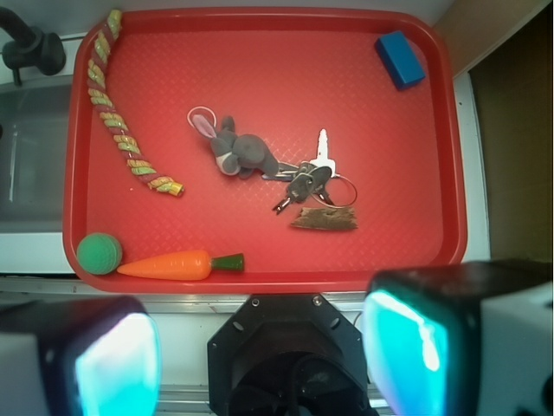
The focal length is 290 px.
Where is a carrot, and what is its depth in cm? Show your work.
Position in the image: (177, 264)
Edges: (120, 265), (243, 265)
Size in the image = 243 - 120 = 123 px
True size ~ 11.8 cm
Depth = focal length * true size / size in the image = 290 * 11.8 / 123 = 27.8 cm
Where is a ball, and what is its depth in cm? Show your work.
Position in the image: (99, 253)
Edges: (76, 253), (122, 253)
Size in the image = 122 - 76 = 46 px
True size ~ 4.1 cm
Depth = focal length * true size / size in the image = 290 * 4.1 / 46 = 25.8 cm
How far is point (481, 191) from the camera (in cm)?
30.3
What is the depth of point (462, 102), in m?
0.31
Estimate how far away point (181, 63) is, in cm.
30.1
